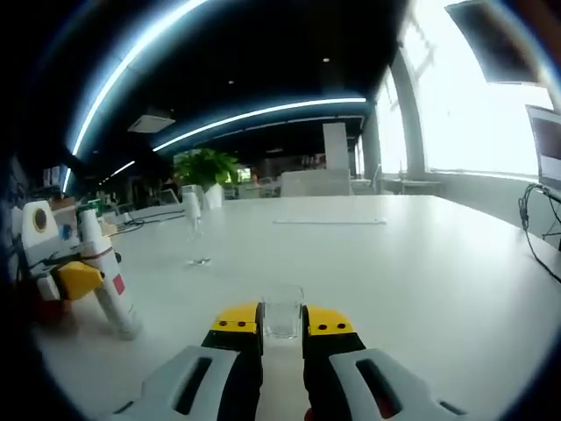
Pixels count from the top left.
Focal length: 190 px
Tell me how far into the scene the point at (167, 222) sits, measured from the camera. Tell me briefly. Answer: The depth of the point at (167, 222) is 65.8 cm.
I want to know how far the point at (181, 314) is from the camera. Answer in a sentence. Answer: The picture puts the point at (181, 314) at a depth of 14.4 cm.
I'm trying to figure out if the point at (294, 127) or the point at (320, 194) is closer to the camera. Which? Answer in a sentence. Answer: Comparing how far the point at (294, 127) and the point at (320, 194) are from the camera, the nearer is the point at (320, 194).
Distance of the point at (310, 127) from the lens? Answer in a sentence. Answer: The distance from the camera to the point at (310, 127) is 504.9 cm.
